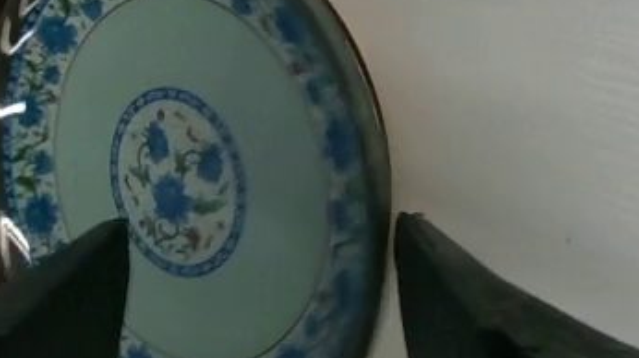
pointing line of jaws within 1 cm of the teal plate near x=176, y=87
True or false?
False
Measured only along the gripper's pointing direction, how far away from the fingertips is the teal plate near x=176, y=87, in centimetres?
4.8 cm
